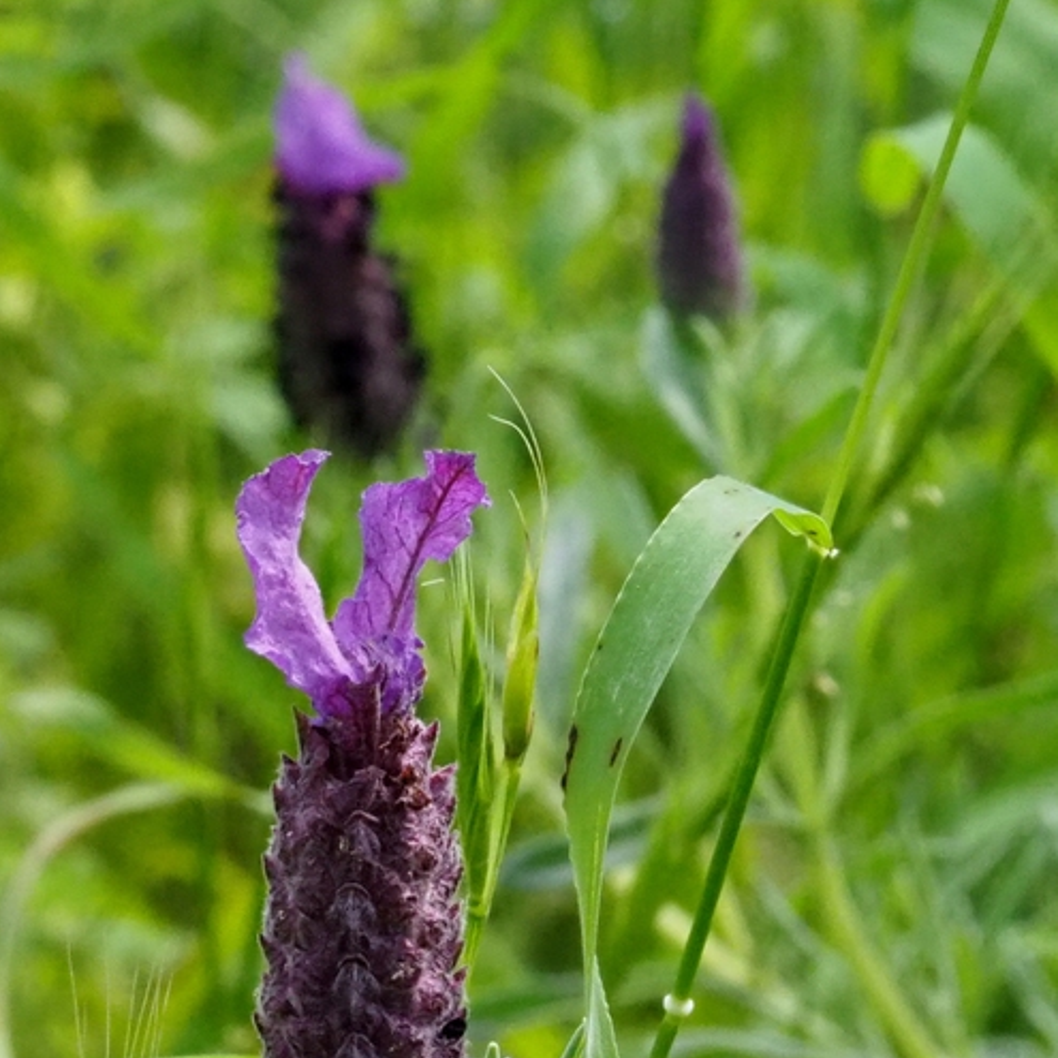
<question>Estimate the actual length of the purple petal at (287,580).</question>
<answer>About 16 mm</answer>
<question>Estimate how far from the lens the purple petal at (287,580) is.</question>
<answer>About 214 mm</answer>
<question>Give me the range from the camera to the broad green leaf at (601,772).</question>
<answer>About 221 mm</answer>
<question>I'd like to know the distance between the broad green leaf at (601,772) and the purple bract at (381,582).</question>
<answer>About 19 mm</answer>
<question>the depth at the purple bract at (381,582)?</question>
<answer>About 219 mm</answer>
